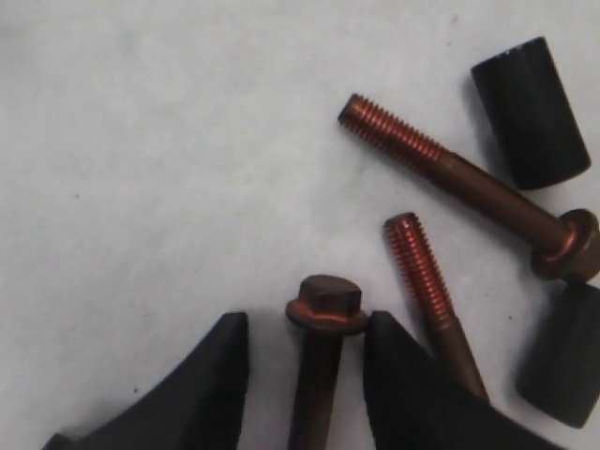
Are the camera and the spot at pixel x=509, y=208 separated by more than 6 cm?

yep

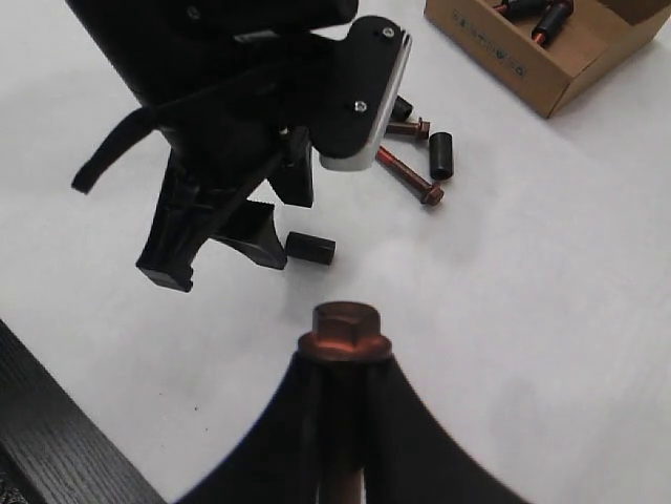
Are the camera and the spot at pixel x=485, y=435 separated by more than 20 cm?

yep

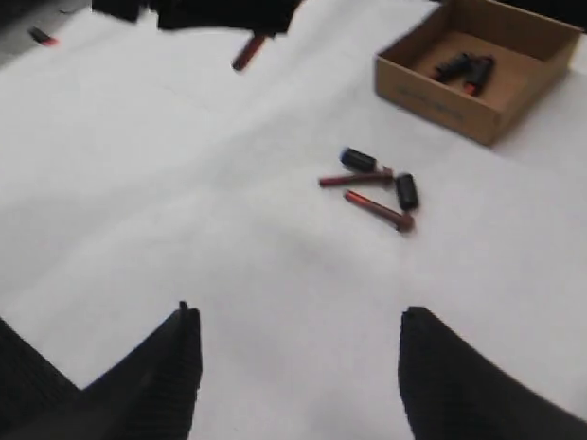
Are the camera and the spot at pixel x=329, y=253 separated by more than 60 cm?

nope

